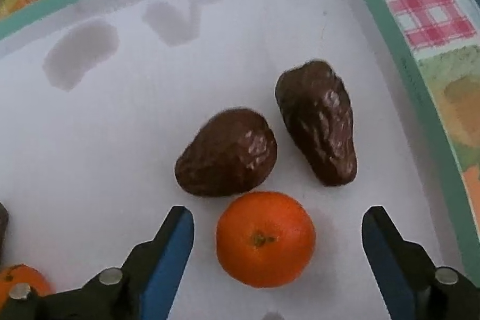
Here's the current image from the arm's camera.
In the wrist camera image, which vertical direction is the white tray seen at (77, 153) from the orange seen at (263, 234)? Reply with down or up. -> up
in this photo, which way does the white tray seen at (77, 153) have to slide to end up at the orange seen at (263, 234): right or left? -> right
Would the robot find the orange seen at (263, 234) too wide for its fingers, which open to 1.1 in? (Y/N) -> Y
